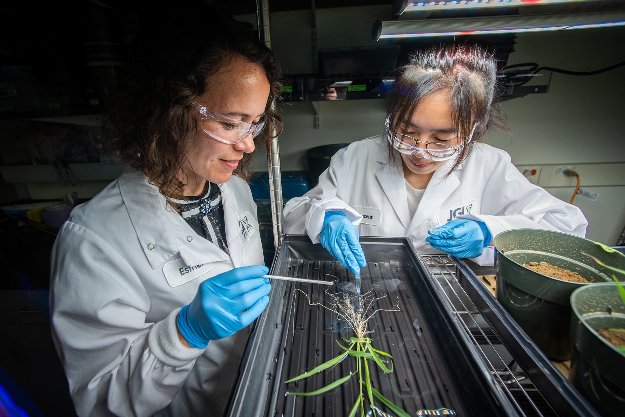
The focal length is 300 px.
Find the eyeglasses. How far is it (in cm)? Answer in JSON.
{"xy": [429, 149], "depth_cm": 51.7}
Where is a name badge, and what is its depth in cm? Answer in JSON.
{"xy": [184, 272], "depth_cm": 44.4}
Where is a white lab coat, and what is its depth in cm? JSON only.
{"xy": [439, 201], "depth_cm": 62.7}
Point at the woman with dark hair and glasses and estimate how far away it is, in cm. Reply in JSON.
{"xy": [429, 172], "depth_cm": 62.7}
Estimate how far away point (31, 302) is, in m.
0.661
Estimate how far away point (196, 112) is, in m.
0.394
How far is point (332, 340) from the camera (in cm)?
36.4
